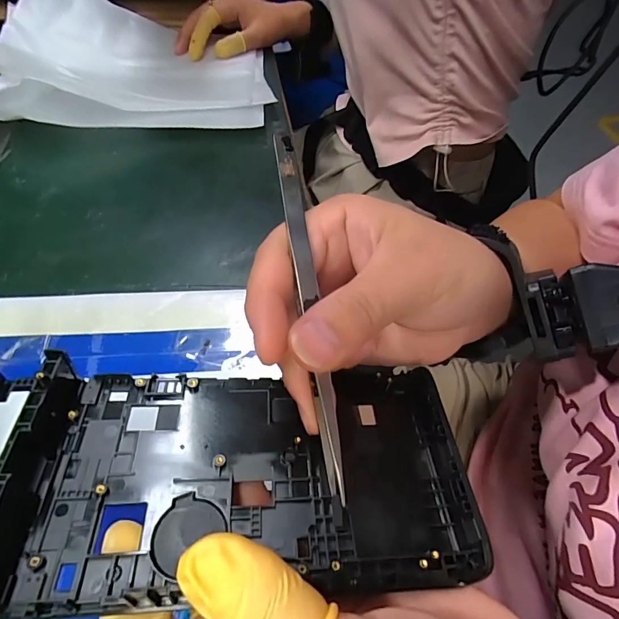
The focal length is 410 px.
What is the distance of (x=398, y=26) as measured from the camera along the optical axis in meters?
0.376

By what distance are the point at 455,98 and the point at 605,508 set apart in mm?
380

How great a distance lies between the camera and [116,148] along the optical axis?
365 mm

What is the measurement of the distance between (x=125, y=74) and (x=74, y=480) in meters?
0.448

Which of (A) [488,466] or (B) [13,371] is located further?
(A) [488,466]

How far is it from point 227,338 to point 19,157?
0.915ft

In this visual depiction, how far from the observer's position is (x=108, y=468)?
0.134m

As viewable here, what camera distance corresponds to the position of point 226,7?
46.0 centimetres

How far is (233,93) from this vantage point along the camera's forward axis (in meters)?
0.399

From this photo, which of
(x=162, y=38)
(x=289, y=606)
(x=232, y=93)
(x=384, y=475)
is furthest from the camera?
(x=162, y=38)

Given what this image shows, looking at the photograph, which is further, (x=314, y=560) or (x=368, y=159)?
(x=368, y=159)

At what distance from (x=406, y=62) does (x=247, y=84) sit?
0.161 m

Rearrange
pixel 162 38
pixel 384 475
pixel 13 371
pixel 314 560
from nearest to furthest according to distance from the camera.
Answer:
pixel 314 560
pixel 384 475
pixel 13 371
pixel 162 38

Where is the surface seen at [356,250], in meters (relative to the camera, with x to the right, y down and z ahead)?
(0.018, -0.022, 0.151)

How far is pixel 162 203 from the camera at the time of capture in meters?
0.328

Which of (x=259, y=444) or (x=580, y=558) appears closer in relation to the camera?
(x=259, y=444)

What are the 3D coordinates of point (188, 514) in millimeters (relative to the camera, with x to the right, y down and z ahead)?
(-38, 65, 128)

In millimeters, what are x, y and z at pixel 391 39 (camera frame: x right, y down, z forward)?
(78, -255, 383)

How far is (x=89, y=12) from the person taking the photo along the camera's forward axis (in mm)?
466

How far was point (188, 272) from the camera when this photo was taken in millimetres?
285

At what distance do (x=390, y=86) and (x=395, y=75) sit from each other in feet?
0.034

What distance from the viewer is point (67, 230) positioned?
1.014ft

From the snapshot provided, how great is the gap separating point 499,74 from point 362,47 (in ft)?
0.474
